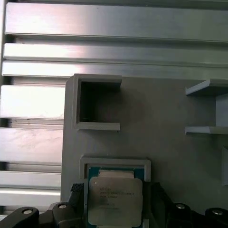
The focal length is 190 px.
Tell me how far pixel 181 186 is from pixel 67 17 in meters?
0.188

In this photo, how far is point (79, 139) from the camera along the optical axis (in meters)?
0.165

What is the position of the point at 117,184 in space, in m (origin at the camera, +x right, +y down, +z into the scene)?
(0.003, 0.056, 0.149)

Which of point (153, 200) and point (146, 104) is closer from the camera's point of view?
point (153, 200)

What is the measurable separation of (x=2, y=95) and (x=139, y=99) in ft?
0.417

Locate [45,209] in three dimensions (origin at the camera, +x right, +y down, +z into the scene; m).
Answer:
(-0.062, 0.087, 0.166)

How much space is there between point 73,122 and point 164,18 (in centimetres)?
13.5

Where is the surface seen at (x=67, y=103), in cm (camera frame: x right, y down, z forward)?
(-4.2, -0.9, 16.8)

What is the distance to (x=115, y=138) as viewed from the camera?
0.546 ft

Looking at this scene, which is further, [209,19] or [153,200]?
[209,19]

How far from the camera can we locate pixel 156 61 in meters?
0.180

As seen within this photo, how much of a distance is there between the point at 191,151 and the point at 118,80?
0.093m

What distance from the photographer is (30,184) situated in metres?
0.168

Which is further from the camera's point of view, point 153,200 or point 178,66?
point 178,66

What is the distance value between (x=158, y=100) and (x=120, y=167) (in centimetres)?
6.7

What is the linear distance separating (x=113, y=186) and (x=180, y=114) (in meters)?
0.086

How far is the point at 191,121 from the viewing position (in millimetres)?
170

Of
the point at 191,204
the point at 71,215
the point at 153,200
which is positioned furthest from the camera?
the point at 191,204

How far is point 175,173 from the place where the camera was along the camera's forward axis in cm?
16.7

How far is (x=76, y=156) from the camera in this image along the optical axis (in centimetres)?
16.4

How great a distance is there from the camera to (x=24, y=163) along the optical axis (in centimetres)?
17.0

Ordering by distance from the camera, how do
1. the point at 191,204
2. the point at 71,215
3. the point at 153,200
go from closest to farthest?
1. the point at 71,215
2. the point at 153,200
3. the point at 191,204

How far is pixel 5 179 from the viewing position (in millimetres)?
167
